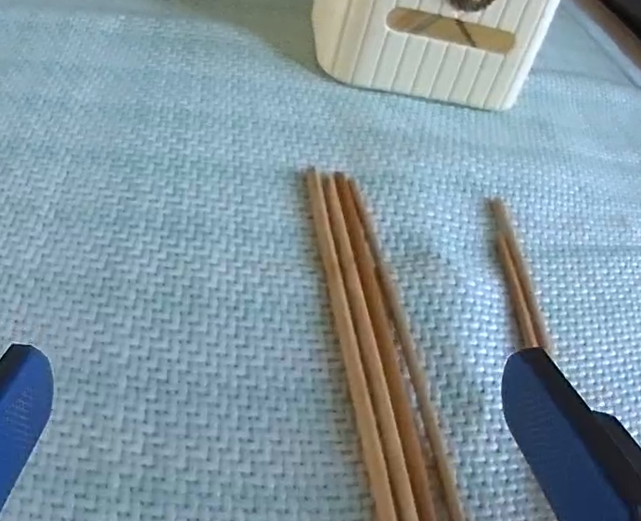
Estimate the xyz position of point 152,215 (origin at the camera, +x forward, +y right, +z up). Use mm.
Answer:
(269, -81, 21)

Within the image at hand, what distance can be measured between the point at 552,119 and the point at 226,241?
0.299 meters

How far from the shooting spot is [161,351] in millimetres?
222

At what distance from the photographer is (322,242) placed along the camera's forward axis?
0.914ft

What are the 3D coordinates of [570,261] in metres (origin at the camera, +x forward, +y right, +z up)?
(0.317, 0.148, -0.004)

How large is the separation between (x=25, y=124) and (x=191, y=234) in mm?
125

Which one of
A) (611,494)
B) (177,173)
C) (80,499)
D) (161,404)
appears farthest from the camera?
(177,173)

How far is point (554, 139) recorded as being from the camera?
402mm

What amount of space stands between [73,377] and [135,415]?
0.029 metres

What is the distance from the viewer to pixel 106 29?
370 millimetres

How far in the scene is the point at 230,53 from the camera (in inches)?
15.03

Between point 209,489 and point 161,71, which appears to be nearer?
point 209,489

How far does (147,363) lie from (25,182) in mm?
122

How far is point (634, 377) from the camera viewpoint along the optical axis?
0.876 ft

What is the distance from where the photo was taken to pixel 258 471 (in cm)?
19.8

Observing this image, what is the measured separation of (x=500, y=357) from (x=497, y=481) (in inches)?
2.52

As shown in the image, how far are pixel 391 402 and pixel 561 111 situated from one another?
1.079 ft

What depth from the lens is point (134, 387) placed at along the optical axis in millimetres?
209

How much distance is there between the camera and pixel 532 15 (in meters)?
0.346

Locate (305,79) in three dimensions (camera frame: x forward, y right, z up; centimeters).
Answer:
(38.0, -0.9, 12.4)

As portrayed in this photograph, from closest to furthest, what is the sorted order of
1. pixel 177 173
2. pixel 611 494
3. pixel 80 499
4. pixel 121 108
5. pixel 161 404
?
pixel 611 494, pixel 80 499, pixel 161 404, pixel 177 173, pixel 121 108

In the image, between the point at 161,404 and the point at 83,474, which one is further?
the point at 161,404

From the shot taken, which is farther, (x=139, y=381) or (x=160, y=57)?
(x=160, y=57)
